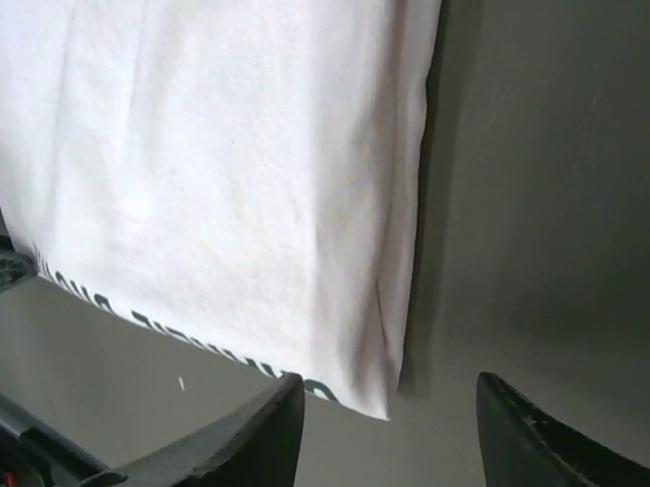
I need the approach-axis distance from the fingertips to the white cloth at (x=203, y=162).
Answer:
6.0 centimetres
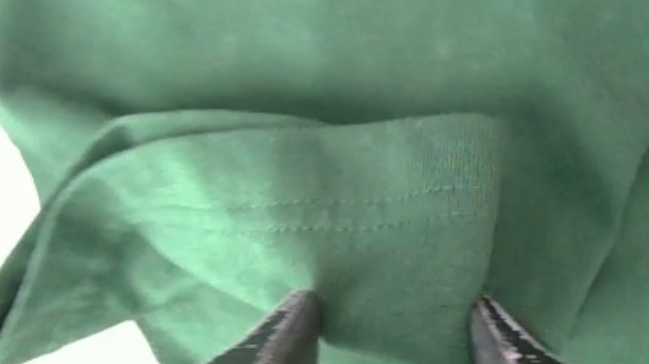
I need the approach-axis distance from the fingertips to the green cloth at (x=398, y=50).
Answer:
6.7 centimetres
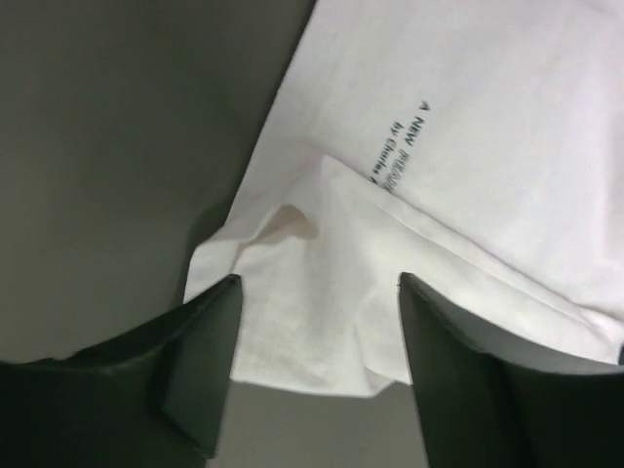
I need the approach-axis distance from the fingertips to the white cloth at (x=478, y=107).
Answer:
11.3 centimetres
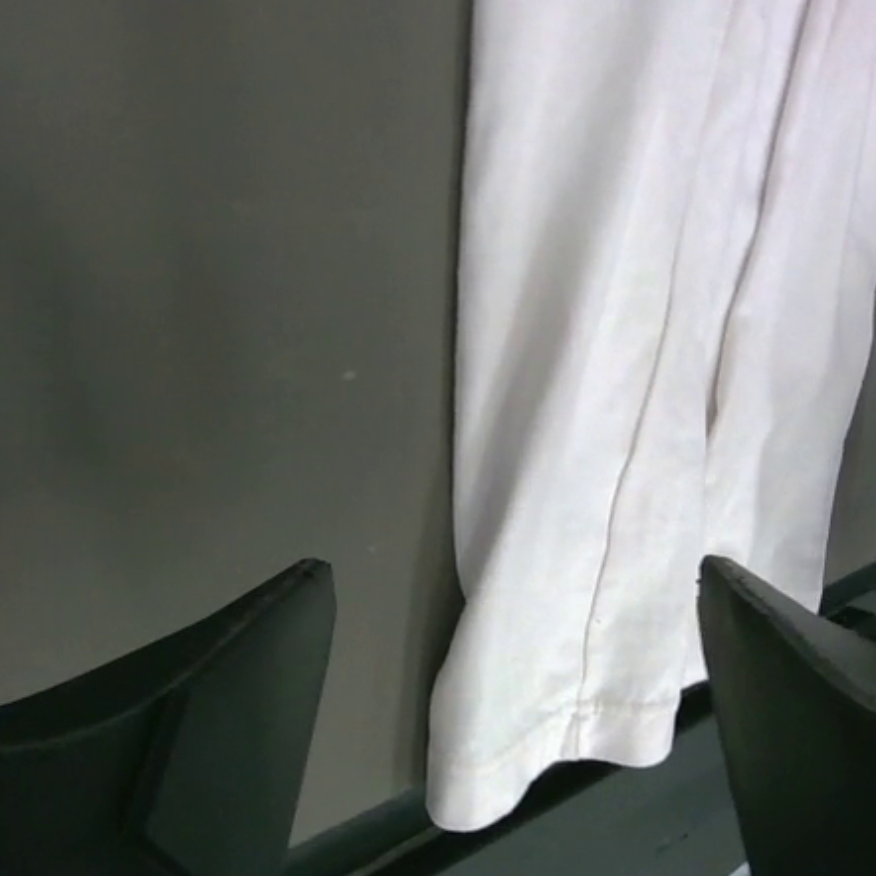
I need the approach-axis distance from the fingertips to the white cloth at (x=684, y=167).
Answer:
15.3 centimetres
